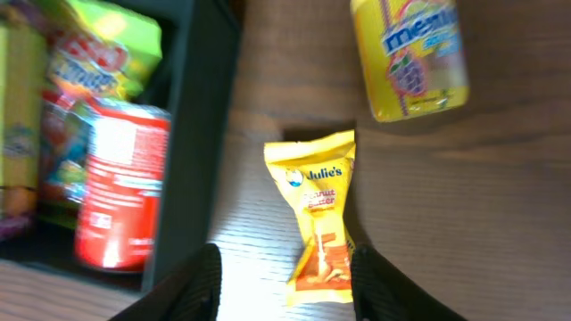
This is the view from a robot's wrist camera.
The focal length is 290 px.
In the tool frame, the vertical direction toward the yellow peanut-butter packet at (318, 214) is down.
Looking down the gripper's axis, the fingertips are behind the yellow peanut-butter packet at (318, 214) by 9.4cm.
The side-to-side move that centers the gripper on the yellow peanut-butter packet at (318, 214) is 2.4cm to the right.
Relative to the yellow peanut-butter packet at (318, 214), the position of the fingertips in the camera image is lower.
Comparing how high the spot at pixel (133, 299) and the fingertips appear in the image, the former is lower.
